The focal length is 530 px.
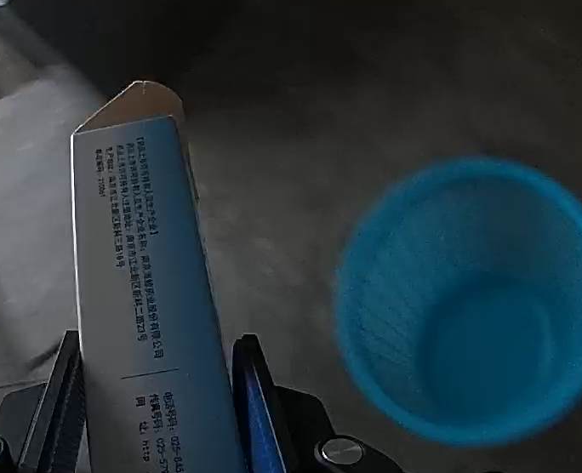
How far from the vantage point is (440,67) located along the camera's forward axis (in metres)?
0.791

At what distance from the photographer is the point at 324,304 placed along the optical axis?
2.307 feet

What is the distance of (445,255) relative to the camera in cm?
54.7

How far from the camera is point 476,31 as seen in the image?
2.598ft

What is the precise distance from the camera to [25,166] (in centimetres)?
114.3

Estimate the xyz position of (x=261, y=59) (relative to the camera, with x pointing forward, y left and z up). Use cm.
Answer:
(95.8, 4.7, 33.4)

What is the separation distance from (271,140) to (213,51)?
307 millimetres

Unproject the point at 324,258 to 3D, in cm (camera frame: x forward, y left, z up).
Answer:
(73.1, -4.7, -3.0)

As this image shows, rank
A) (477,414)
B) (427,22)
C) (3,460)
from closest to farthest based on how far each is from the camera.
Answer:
(3,460)
(477,414)
(427,22)

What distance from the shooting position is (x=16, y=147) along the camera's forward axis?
1.198 metres

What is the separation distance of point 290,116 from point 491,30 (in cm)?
38.1

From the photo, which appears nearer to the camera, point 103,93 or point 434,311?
point 434,311

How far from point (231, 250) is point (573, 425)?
1.797ft

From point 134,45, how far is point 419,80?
526mm

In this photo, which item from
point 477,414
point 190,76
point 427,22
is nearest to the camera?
point 477,414

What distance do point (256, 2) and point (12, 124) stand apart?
2.477ft

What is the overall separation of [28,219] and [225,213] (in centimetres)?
51.2

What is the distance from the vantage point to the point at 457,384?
53.5 cm

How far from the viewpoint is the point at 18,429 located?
7.7 cm

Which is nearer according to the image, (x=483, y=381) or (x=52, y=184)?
(x=483, y=381)

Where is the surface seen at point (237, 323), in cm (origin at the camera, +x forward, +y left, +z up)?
(73.9, 7.4, -12.4)

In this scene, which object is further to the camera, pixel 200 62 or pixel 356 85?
pixel 200 62

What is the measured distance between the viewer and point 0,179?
116.7 cm
